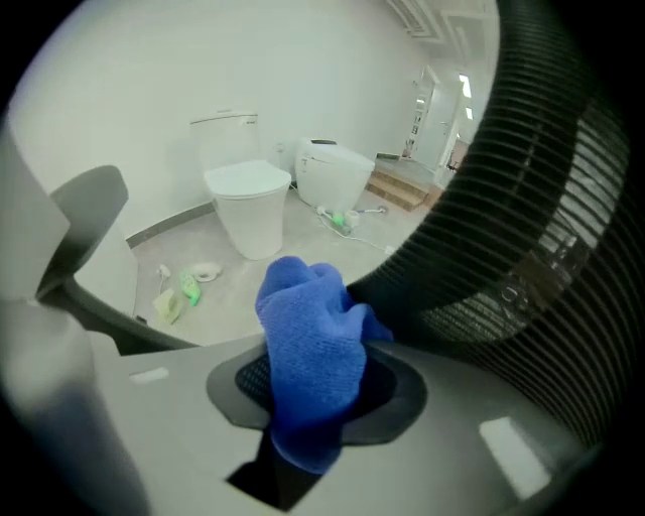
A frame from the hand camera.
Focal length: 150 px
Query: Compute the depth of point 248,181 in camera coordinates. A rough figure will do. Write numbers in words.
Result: Fifty-seven centimetres.
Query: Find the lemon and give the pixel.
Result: Not in frame.
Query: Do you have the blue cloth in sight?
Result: Yes.
